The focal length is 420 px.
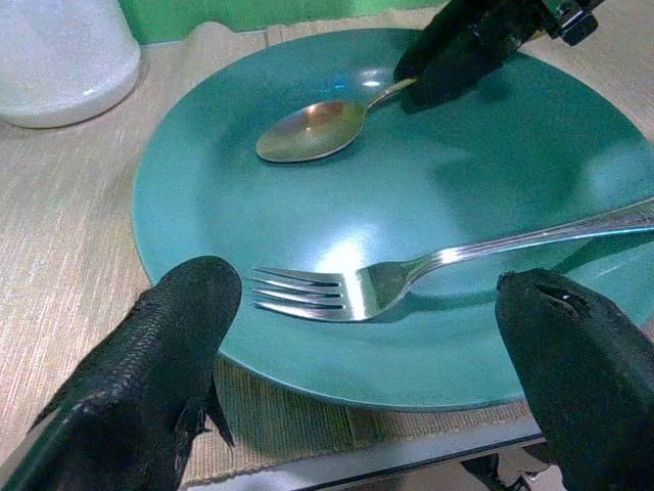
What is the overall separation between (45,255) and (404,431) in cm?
18.5

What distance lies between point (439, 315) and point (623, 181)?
0.318ft

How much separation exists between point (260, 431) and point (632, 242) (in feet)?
0.503

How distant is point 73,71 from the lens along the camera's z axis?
0.800 feet

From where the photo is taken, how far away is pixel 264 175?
0.717 feet

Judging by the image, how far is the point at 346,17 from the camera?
337 mm

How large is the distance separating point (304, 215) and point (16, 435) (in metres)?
0.143

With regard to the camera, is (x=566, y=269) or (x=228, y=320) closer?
(x=228, y=320)

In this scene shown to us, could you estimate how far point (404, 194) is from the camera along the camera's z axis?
0.681 ft

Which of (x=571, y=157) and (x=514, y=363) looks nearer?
(x=514, y=363)

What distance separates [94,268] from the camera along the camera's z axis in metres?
0.196

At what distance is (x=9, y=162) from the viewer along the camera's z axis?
243 mm

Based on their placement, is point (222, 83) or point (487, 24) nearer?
point (487, 24)

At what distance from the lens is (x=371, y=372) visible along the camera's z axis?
0.135m

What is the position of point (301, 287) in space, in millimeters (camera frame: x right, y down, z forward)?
(-11, 17, 170)

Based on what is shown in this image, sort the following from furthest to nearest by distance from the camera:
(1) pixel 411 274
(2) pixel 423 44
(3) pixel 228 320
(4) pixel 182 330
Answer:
(2) pixel 423 44 > (1) pixel 411 274 > (3) pixel 228 320 > (4) pixel 182 330

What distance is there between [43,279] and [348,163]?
6.28 inches

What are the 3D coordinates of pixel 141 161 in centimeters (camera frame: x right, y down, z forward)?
(-8.8, -4.0, 19.4)

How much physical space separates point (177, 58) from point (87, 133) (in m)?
0.091

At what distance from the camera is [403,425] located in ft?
0.487

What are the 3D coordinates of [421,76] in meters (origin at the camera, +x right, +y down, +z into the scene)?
(0.051, -0.094, 0.227)

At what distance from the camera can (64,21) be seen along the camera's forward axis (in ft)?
0.757

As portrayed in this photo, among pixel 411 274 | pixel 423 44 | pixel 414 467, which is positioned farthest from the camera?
pixel 423 44
